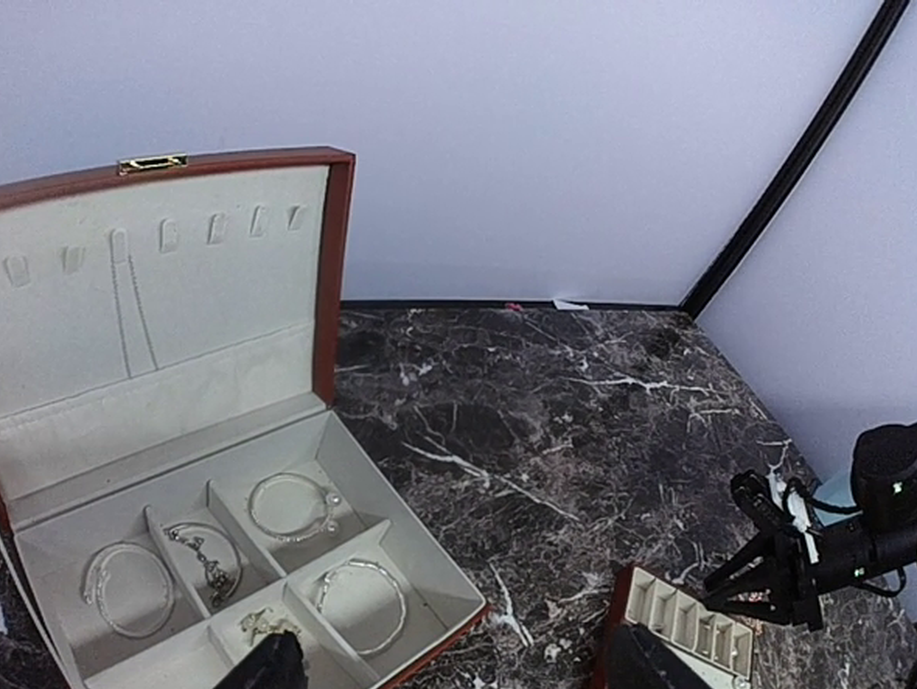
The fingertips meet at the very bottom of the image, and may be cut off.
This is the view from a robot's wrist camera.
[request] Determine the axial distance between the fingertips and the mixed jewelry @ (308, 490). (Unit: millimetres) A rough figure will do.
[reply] About 241 mm.
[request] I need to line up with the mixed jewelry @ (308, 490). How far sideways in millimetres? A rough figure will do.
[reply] Left 102 mm.
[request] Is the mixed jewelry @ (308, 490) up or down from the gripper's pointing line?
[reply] Down.
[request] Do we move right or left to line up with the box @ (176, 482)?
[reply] Left.
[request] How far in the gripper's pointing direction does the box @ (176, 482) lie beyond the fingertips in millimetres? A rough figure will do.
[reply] About 175 mm.
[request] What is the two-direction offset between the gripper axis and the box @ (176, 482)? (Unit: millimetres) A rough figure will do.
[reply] Left 165 mm, then down 89 mm.
